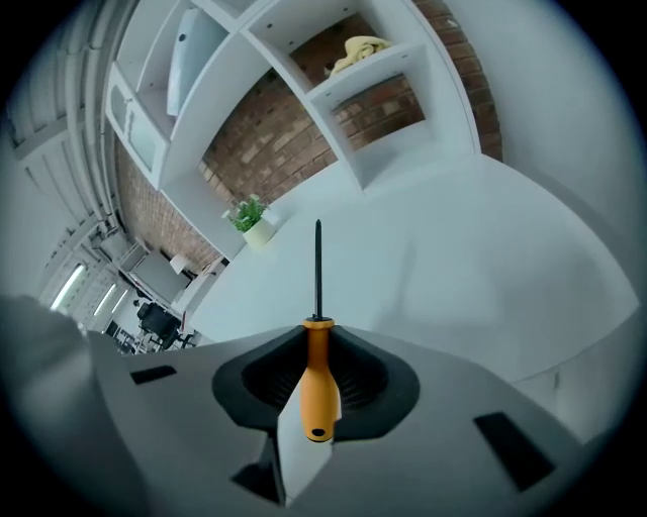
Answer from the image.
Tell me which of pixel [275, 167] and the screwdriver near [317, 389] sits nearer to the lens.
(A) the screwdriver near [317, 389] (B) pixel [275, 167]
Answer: A
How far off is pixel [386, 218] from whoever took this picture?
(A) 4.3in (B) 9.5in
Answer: B
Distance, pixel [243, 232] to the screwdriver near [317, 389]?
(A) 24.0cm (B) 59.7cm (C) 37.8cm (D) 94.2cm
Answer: B
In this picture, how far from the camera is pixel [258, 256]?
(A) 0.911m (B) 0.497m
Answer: B
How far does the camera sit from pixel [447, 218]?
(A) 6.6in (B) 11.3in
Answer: A
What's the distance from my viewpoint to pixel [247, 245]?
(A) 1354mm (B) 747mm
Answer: B
